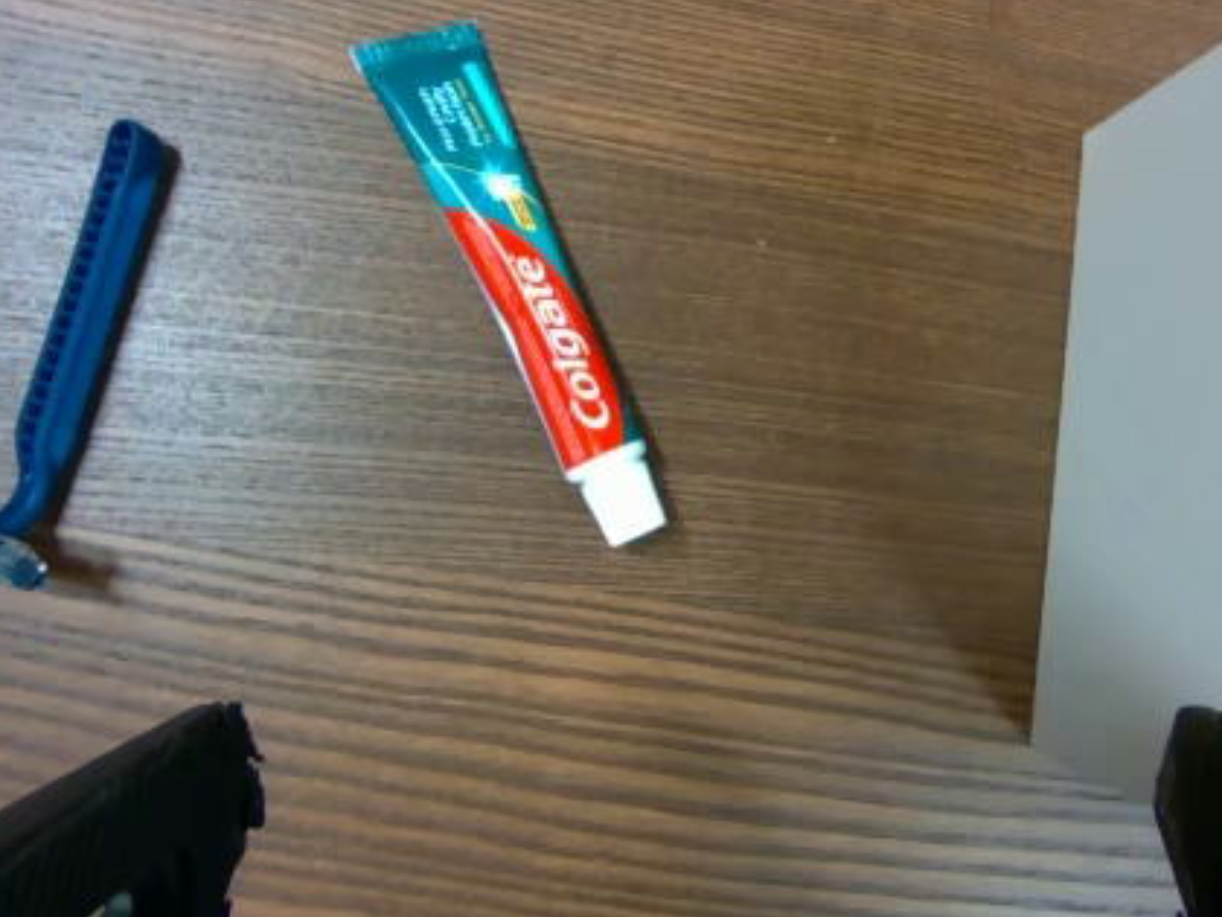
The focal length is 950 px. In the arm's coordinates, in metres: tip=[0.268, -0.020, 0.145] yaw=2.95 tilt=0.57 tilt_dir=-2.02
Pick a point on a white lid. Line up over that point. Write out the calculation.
White lid: at (615, 487)
Going straight down, the gripper lands at: (609, 599)
Gap right in the picture ≈ -0.001 m
Gap up in the picture ≈ 0.029 m
Picture right, in the arm's axes = (cos(yaw), sin(yaw)) = (cos(2.95), sin(2.95)) = (-0.982, 0.190)
Picture up, in the arm's axes = (-sin(yaw), cos(yaw)) = (-0.190, -0.982)
Move = gap right * picture right + gap up * picture up = -0.001 * (-0.982, 0.190) + 0.029 * (-0.190, -0.982) = (-0.005, -0.029) m
Goal = tip + move = (0.268, -0.020) + (-0.005, -0.029) = (0.263, -0.049) m
Length of the move = sqrt((-0.005)^2 + (-0.029)^2) = 0.029 m
Lined up to begin with (within 0.02 m)? 0.029 >= 0.02, so no
